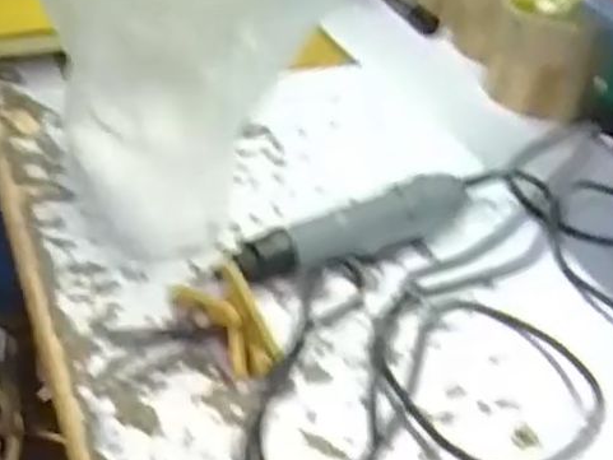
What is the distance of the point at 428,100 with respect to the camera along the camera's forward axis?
89.9 cm

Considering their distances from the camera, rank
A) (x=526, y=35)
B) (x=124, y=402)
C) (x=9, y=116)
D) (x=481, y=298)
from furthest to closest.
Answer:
(x=526, y=35) → (x=9, y=116) → (x=481, y=298) → (x=124, y=402)

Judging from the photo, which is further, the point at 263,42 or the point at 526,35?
the point at 526,35

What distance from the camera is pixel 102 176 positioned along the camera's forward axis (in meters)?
0.651

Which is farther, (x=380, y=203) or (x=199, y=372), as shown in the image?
(x=380, y=203)

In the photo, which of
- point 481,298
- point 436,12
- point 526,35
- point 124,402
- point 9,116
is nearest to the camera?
point 124,402

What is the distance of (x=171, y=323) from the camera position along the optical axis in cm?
55.6

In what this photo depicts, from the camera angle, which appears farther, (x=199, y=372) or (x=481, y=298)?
(x=481, y=298)

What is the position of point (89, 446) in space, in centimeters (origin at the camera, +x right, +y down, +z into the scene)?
(-11.6, 11.7, 48.9)

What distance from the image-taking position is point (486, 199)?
704mm

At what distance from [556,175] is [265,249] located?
0.269m

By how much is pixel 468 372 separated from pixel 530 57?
15.65 inches

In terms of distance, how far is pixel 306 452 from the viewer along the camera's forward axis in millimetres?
504

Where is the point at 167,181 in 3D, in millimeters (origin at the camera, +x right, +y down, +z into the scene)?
(-97, -34, 636)

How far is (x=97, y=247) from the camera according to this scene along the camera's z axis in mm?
608

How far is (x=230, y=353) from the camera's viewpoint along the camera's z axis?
551mm

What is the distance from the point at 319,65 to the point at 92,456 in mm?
462

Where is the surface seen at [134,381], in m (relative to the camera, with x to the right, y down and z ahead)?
(-0.099, 0.088, 0.526)

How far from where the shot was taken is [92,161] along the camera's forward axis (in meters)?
0.645

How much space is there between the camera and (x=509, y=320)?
60.3 cm

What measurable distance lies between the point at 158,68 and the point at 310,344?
0.211 metres

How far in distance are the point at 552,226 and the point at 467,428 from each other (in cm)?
21.0

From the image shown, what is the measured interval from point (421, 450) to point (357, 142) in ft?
1.266
